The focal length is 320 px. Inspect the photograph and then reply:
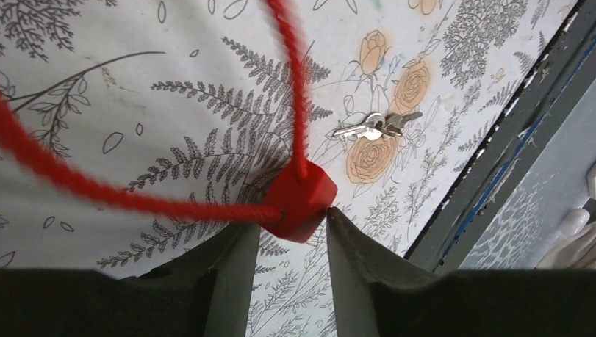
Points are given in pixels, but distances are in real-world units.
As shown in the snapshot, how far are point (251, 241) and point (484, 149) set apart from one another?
223 millimetres

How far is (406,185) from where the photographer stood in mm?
216

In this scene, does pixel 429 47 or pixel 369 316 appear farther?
pixel 429 47

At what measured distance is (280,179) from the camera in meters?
0.134

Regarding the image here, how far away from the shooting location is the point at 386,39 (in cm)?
14.6

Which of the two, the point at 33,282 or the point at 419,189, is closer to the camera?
the point at 33,282

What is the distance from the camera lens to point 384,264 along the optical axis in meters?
0.080

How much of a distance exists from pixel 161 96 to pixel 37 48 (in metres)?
0.033

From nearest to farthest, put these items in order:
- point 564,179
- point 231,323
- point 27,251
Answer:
point 231,323 < point 27,251 < point 564,179

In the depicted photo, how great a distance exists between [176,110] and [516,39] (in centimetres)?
22.1

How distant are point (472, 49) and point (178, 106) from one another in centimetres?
17.0

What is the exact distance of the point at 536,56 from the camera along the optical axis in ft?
0.765

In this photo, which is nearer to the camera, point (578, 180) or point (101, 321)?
point (101, 321)

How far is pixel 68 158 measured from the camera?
97 mm

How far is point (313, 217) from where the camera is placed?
0.446 feet

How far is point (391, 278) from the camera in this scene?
68mm

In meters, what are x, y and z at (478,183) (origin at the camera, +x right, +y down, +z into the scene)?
(0.163, 0.013, 0.283)

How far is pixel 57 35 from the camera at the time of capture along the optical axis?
83 mm

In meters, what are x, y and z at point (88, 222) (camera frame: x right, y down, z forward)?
(-0.073, 0.019, 0.110)

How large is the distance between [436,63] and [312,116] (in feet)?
0.275

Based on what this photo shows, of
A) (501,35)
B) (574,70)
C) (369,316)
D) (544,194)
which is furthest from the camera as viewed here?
(544,194)

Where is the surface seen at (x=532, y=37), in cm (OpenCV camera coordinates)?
(16.2, -9.1, 21.7)

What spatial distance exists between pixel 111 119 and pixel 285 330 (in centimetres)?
18.2
